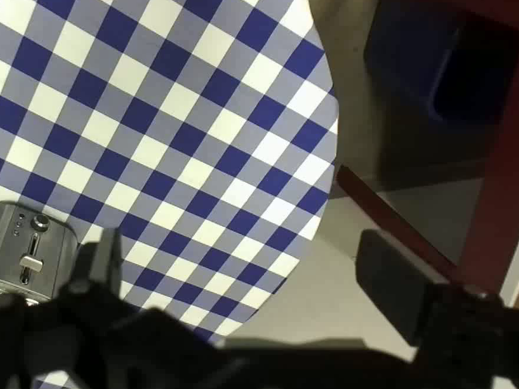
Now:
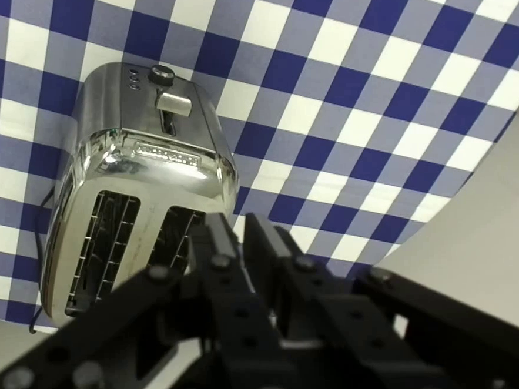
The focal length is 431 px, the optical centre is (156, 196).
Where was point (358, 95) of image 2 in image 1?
[182, 249]
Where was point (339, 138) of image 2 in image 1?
[167, 273]
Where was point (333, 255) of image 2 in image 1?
hidden
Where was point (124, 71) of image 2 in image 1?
[15, 216]
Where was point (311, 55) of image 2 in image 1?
[152, 220]
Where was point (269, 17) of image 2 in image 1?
[125, 194]
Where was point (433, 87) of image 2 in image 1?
[232, 253]
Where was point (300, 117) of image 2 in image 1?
[141, 256]
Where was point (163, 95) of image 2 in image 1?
[25, 256]
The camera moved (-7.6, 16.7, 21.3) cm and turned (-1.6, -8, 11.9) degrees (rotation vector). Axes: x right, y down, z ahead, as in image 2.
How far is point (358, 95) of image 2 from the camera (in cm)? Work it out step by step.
Same point in image 1: (182, 249)
Lens distortion: small
With the camera's turn undone = (182, 249) rotated by (1.6, 8, -11.9) degrees = (252, 225)
Shift in y = 225 - 95 = 130 px
Pixels from centre = 225 - 196 = 29 px
Depth = (focal length · move down - pixels from centre · move ahead) / shift = (431 · 16.7 - 29 · 21.3) / 130 = (7197.7 - 617.7) / 130 = 6580 / 130 = 50.6 cm
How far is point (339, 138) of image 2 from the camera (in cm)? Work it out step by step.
Same point in image 1: (167, 273)
Lens distortion: small
With the camera's turn undone = (167, 273) rotated by (1.6, 8, -11.9) degrees = (242, 252)
Shift in y = 252 - 138 = 114 px
Pixels from centre = 252 - 196 = 56 px
Depth = (focal length · move down - pixels from centre · move ahead) / shift = (431 · 16.7 - 56 · 21.3) / 114 = (7197.7 - 1192.8) / 114 = 6004.9 / 114 = 52.7 cm
